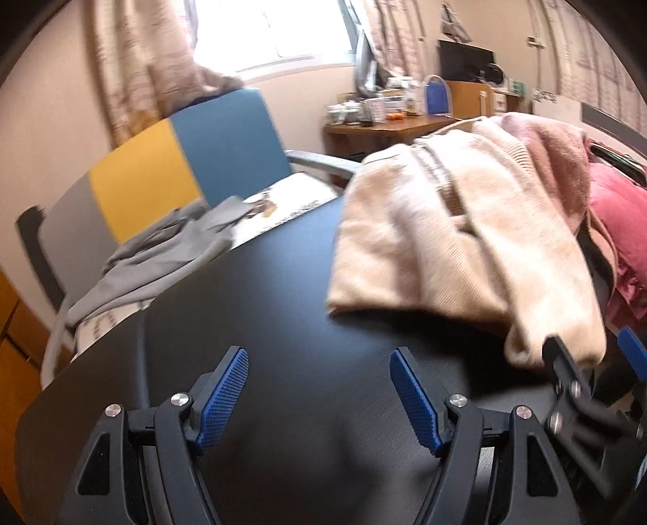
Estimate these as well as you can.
<question>Distance from camera to the striped chair @ [182, 160]: does it exceed 20 in? True or false?</question>
<answer>True</answer>
<question>Looking at this photo, what's the depth of pixel [143, 217], in inches? A rough figure will do. Just the number.</question>
<answer>29</answer>
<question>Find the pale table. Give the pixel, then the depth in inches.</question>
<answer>Can't see any pale table</answer>
<question>Locate a black table with one point.</question>
<answer>[284, 314]</answer>
